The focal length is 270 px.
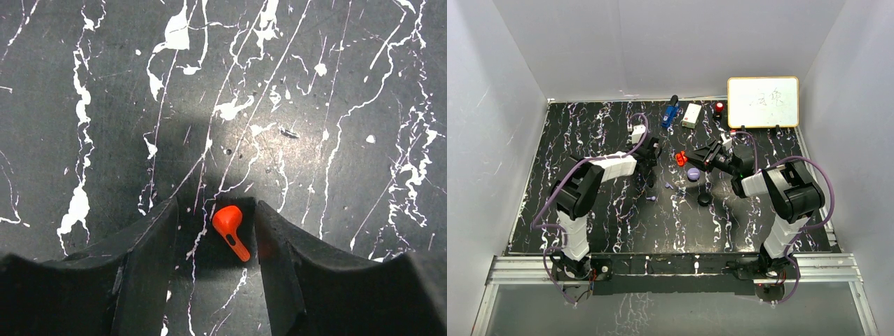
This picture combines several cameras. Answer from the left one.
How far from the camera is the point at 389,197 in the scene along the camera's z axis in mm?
158

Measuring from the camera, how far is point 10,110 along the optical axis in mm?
141

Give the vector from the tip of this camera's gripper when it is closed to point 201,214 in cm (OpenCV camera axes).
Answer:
(-0.8, 0.6, 0.3)

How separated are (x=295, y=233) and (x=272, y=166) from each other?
0.205 feet

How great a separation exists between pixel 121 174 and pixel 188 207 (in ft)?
0.132

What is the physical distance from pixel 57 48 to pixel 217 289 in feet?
0.513

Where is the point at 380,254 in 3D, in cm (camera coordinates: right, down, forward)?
(9.6, 5.0, 16.1)

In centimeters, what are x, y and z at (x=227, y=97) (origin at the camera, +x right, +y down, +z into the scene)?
(0.5, -3.9, 14.8)

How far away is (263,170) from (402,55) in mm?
101

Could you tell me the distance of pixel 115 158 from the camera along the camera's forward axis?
0.147m

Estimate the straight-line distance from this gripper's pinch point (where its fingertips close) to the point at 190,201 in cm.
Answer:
1.4

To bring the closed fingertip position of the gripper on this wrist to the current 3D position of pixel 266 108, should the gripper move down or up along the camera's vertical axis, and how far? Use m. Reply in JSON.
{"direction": "up", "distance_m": 0.052}

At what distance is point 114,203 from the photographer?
5.86 inches

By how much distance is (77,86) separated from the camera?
0.468 feet

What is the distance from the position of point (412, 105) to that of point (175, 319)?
182 mm

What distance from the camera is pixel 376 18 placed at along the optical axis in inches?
5.88

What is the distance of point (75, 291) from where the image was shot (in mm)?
49

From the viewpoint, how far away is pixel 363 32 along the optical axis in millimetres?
149

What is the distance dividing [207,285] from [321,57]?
0.466 feet

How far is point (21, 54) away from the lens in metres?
0.139

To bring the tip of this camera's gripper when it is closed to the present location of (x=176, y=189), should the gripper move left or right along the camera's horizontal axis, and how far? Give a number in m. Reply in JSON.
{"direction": "left", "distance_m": 0.021}

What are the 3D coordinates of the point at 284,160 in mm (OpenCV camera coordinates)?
(36, -5, 153)
